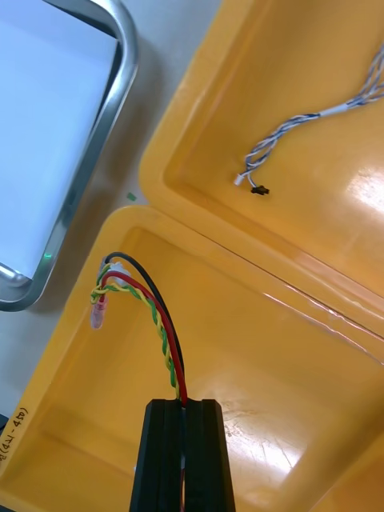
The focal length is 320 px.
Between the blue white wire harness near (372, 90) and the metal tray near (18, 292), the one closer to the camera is the blue white wire harness.
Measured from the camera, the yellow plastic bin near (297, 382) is 304 mm away.
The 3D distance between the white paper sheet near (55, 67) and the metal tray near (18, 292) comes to 186 mm.
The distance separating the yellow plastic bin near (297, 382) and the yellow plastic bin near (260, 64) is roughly 281 mm.
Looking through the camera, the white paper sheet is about 242 mm away.
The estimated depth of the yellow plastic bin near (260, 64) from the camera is 236 mm.
